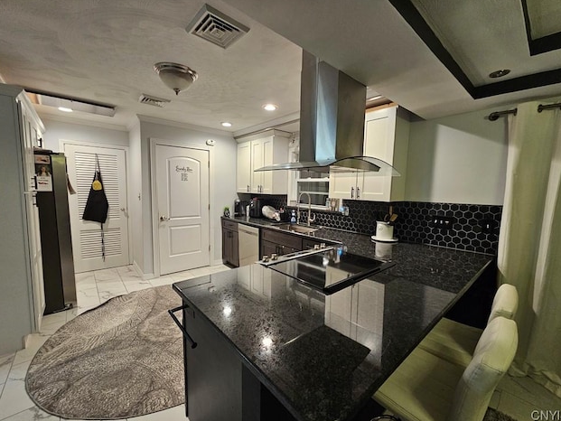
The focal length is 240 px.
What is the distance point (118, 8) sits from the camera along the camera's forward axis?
1.39 metres

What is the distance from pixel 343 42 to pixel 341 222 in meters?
2.24

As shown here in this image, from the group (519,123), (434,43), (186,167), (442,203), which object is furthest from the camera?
(186,167)

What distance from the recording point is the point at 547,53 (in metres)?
1.34

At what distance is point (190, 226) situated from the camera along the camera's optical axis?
411 centimetres

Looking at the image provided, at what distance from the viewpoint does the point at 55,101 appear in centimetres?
276

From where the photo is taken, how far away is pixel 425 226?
2407 millimetres

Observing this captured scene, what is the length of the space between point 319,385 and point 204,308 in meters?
0.62

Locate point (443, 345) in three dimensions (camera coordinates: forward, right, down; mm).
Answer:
(1346, 905, 752)

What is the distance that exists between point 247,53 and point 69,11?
1.05 meters

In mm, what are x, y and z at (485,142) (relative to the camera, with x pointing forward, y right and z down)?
(2031, 1718, -569)

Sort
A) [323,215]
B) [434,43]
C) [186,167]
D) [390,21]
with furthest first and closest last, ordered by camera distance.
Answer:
[186,167] → [323,215] → [434,43] → [390,21]

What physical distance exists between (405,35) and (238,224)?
3311 millimetres

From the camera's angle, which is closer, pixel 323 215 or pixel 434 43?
pixel 434 43

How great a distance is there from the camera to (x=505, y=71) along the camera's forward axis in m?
1.56

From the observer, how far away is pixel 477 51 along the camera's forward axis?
1.37m

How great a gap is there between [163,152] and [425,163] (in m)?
3.47

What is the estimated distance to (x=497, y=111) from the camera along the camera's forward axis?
1.94 metres

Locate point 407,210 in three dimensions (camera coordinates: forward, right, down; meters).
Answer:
(2.52, 1.32, 0.00)

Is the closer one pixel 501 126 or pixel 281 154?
pixel 501 126

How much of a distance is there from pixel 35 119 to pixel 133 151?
1.38 metres

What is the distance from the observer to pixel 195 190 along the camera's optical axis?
4.10 metres

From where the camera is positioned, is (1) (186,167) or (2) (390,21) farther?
(1) (186,167)
